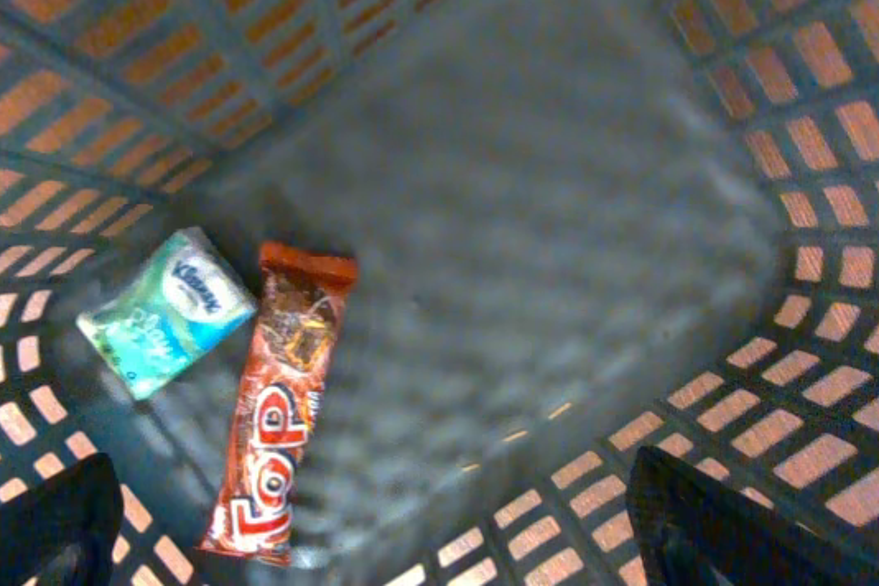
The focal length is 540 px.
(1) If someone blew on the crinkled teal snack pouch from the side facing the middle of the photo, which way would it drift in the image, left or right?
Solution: left
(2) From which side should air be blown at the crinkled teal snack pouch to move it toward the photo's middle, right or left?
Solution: left
